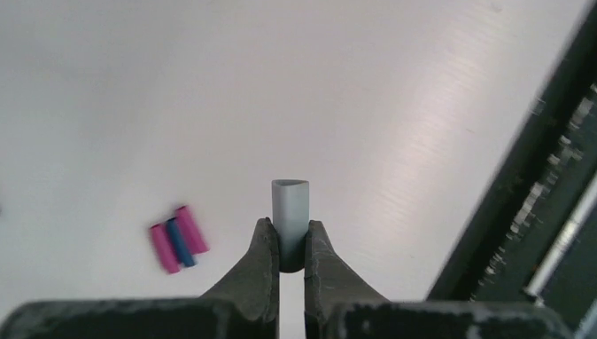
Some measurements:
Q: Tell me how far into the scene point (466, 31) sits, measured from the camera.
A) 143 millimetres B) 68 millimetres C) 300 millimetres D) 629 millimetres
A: C)
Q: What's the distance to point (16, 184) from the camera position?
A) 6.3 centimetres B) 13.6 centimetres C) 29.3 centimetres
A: C)
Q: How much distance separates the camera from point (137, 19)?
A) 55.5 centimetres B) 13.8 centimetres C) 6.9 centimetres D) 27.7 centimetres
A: D)
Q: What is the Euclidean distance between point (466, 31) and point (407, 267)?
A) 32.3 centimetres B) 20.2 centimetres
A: B)
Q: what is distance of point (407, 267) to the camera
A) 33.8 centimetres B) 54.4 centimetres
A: A)
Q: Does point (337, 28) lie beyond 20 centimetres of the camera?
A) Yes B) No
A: A)
